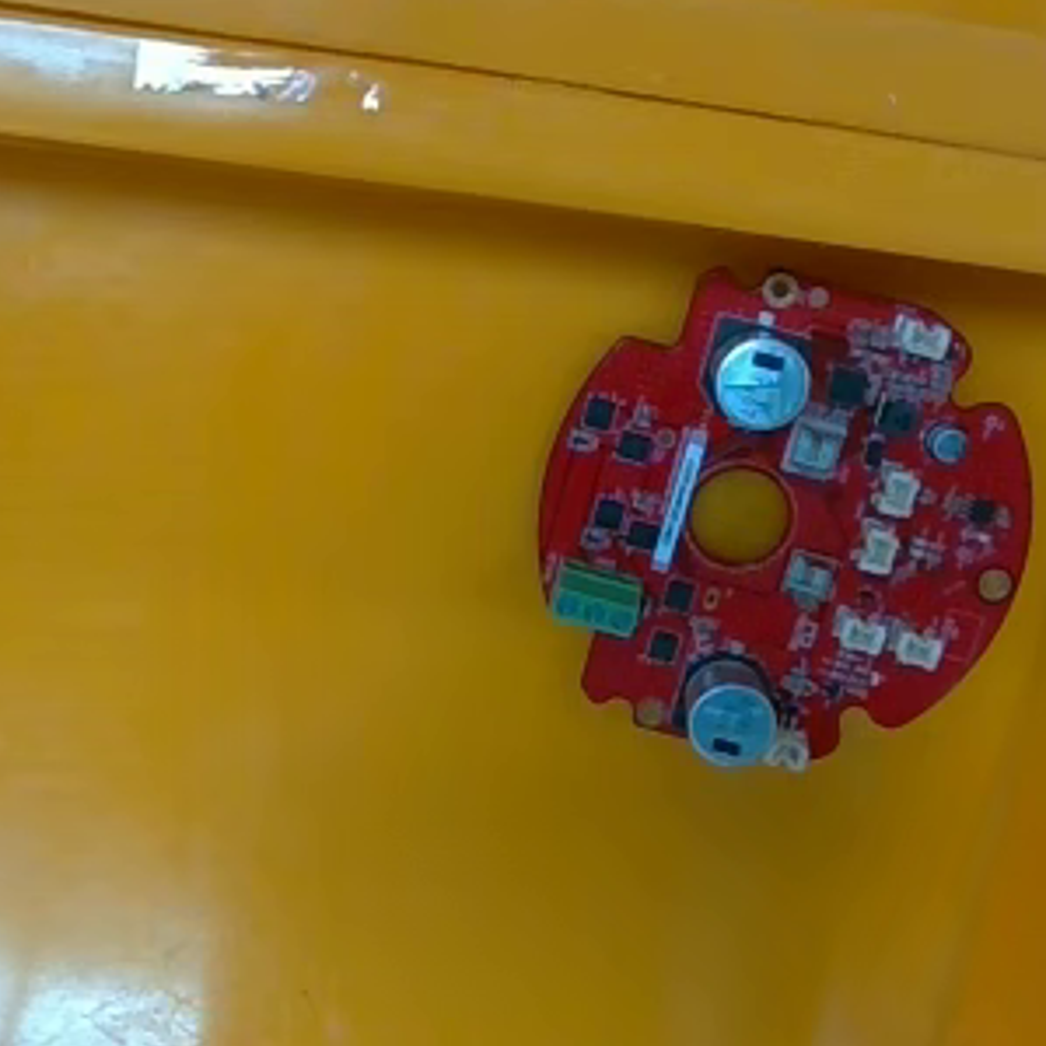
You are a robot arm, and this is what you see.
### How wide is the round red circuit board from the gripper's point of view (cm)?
9.2

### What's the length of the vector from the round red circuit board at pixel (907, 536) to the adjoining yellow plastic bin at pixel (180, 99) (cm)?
15.5

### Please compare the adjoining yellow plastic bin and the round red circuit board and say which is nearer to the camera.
adjoining yellow plastic bin

